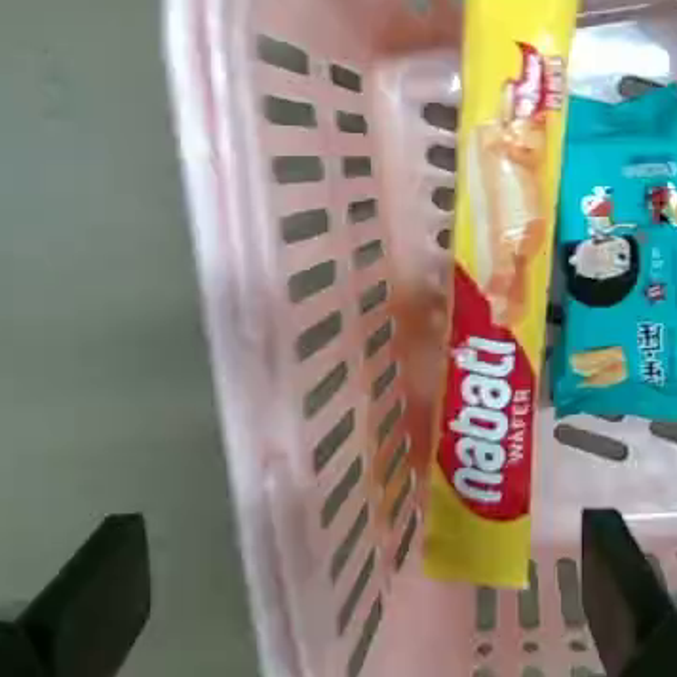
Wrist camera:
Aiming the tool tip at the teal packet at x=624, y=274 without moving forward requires 8.8 cm right and 3.4 cm up.
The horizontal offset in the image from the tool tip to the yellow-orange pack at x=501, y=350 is 3.6 cm right.
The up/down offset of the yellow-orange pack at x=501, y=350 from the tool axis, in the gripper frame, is 1.8 cm up.
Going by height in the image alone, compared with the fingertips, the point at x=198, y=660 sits lower.
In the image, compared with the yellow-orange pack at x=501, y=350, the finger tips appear lower.
